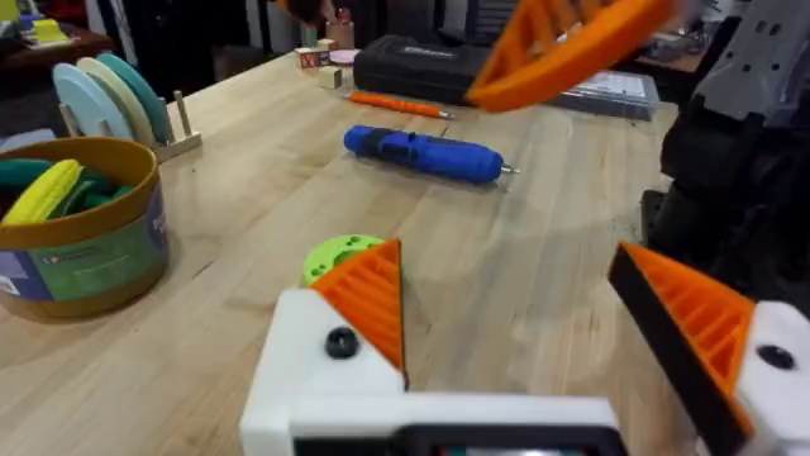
* **the blue screwdriver at (x=424, y=151) width, estimated (m):** 0.05
* **the bucket at (x=82, y=228) depth estimate (m):** 0.32
* **the blue screwdriver at (x=424, y=151)–the bucket at (x=82, y=228) distance (m):** 0.36
* **approx. length of the blue screwdriver at (x=424, y=151) (m):** 0.23
